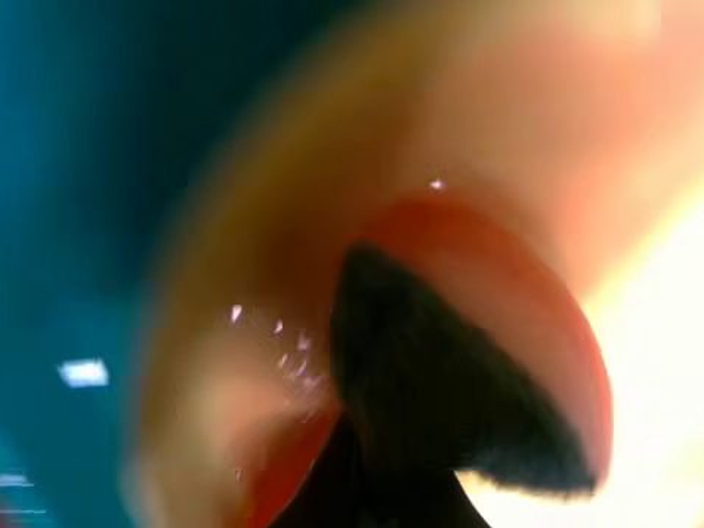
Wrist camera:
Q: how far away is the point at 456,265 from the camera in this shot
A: 8.2 centimeters.
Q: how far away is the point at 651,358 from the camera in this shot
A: 9.6 centimeters.
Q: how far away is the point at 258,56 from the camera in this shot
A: 6.6 centimeters.
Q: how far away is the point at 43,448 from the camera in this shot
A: 10.0 centimeters.
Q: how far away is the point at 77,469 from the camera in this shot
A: 10.3 centimeters.
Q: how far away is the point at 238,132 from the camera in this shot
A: 7.1 centimeters.
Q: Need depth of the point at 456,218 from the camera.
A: 8.1 centimeters.
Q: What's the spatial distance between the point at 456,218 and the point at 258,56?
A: 4.0 centimeters.
